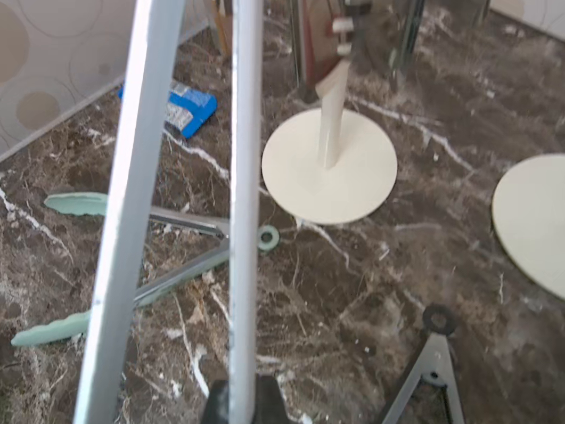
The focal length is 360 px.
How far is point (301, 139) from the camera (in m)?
0.40
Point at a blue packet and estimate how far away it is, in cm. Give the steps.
Location: (190, 104)
Edges: (179, 132), (195, 89)
Size in the image = √((195 - 179)² + (132 - 89)²) = 46 px
Real size ≈ 5.7 cm
Distance from the camera = focal length · real size / size in the image = 360 · 5.7 / 46 = 44.6 cm
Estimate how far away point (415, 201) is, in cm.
34.7
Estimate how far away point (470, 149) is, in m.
0.37
